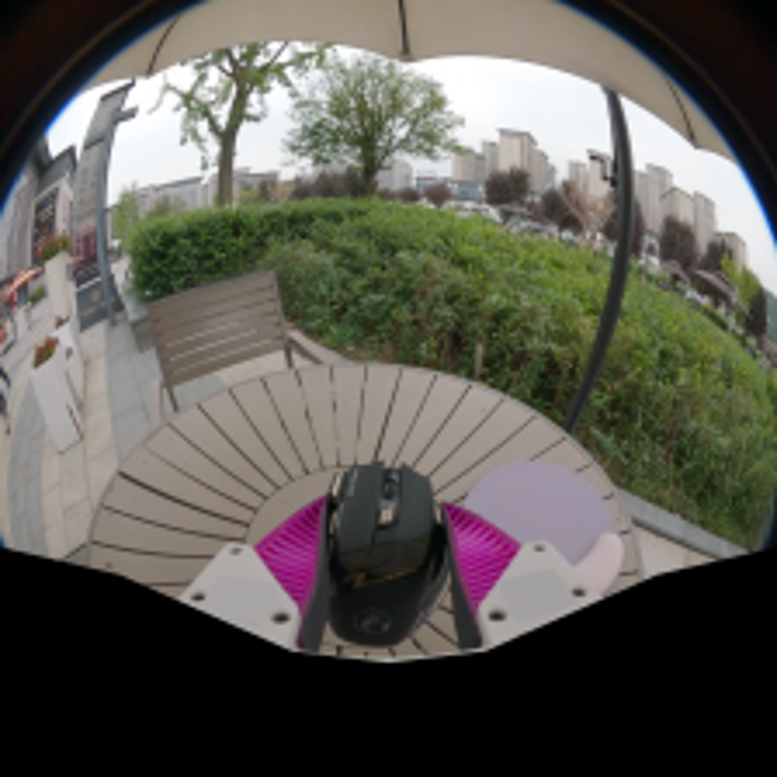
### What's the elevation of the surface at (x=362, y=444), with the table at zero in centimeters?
Its height is 0.0 cm.

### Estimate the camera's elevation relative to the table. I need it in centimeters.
It's 32.5 cm up.

